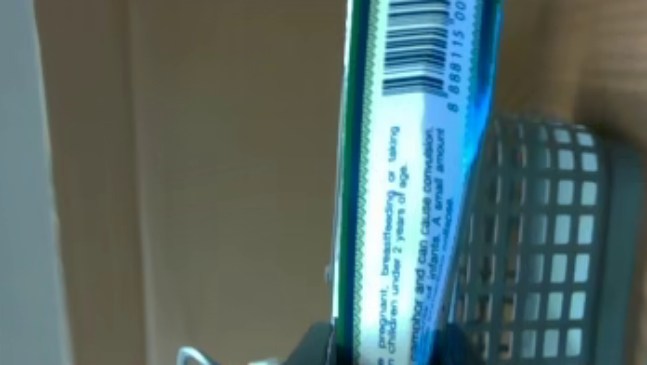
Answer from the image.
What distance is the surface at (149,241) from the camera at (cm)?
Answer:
Approx. 101.1 cm
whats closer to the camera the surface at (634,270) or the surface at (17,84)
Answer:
The surface at (634,270)
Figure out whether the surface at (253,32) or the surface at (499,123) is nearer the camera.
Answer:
The surface at (499,123)
